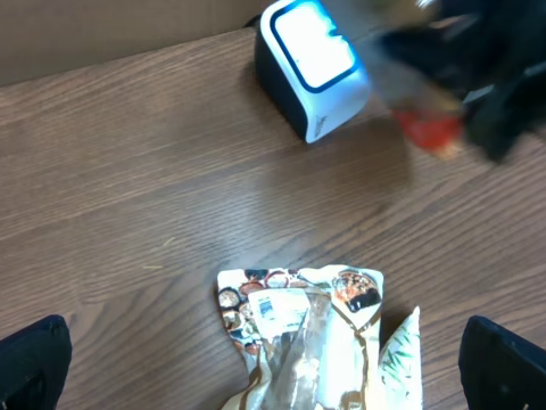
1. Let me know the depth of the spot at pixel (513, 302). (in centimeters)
38.8 cm.
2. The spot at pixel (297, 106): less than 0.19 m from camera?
No.
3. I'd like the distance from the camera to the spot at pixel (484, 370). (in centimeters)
8.4 cm.
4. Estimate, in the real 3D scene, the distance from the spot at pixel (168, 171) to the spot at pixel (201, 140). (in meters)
0.049 m.
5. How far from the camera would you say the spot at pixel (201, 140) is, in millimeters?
395 mm.
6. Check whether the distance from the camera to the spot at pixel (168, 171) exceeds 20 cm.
Yes.
